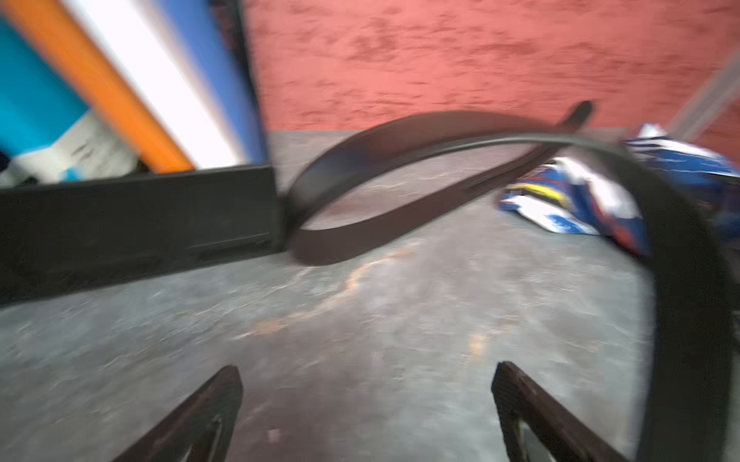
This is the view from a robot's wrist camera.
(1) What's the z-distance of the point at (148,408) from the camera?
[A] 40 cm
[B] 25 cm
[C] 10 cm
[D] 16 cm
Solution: D
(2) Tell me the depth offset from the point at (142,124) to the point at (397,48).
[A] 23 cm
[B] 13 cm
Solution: A
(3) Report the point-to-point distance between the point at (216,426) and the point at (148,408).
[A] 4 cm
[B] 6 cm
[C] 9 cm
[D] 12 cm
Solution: D
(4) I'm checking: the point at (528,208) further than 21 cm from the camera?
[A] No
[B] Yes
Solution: B
